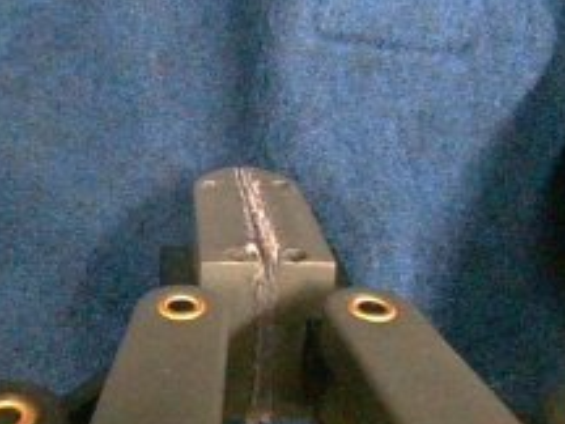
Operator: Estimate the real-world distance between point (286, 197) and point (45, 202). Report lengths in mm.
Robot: 41
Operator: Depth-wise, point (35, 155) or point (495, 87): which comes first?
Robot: point (35, 155)
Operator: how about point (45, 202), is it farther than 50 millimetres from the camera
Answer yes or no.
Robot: Yes
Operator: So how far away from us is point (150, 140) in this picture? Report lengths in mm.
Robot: 99
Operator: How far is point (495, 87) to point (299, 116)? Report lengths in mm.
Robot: 47
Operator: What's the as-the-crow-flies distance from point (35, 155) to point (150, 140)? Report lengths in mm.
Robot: 20
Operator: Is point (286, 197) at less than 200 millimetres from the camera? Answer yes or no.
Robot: Yes
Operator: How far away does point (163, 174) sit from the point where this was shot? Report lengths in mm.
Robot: 101
